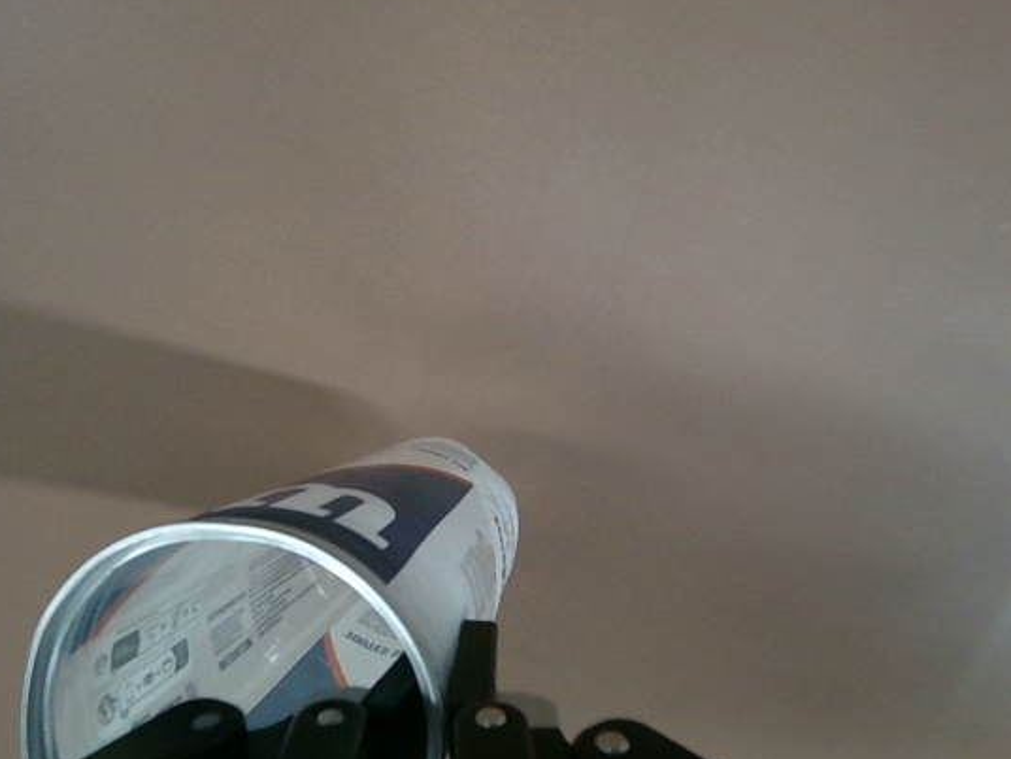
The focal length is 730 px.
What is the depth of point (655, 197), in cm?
38.4
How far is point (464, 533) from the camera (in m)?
0.195
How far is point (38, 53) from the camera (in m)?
0.291
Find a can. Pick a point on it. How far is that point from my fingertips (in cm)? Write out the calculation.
Where the fingertips would meet: at (450, 690), depth ≈ 16.4 cm
Can: at (274, 603), depth ≈ 21.2 cm
Ahead = object depth - fingertip depth = 21.2 - 16.4 = 4.8 cm
Right of the fingertips ≈ -5.4 cm
Down from the fingertips ≈ -0.7 cm
Straight-line distance = √(ahead² + right² + down²) = √(4.8² + (-5.4)² + (-0.7)²) = 7.3 cm
